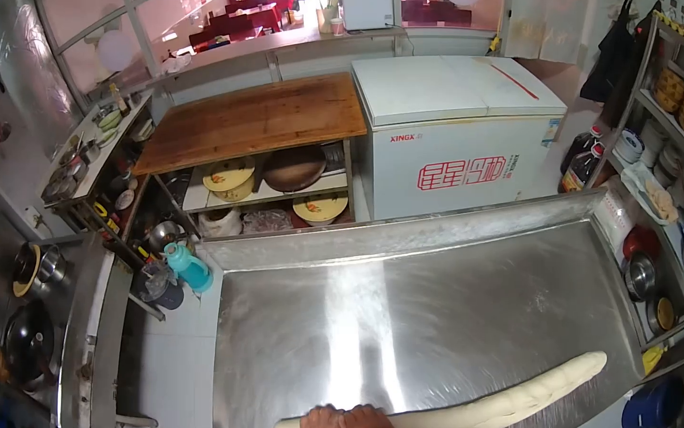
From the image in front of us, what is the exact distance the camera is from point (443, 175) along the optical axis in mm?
1424

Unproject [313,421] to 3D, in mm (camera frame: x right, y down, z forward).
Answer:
(-52, 404, 461)

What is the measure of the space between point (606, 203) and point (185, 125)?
261.6cm

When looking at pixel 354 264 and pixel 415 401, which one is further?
pixel 354 264

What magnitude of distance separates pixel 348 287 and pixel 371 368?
20.9 centimetres

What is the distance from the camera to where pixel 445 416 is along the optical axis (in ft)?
1.511

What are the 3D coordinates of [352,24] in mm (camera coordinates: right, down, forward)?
(59, -1001, 1316)

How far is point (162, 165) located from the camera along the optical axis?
1.234m

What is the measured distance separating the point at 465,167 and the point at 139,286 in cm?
189.1

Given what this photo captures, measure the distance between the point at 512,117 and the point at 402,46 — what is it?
749mm

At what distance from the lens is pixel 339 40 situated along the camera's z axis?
139.9 cm

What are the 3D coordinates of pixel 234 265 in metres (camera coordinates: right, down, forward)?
(-0.290, 0.143, 0.750)

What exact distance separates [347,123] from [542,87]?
1.119 m

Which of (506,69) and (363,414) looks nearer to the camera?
(363,414)

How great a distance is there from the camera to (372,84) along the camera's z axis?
124.7 centimetres

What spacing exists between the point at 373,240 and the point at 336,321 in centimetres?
21.4

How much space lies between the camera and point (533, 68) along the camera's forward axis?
5.624 ft

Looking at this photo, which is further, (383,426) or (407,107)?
(407,107)

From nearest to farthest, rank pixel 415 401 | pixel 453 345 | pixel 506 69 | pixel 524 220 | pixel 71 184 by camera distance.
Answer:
pixel 415 401, pixel 453 345, pixel 524 220, pixel 71 184, pixel 506 69

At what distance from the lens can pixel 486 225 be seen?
2.259 feet

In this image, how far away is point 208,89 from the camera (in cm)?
154.7

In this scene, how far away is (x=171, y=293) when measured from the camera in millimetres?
1433

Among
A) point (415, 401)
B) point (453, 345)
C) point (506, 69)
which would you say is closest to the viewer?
point (415, 401)
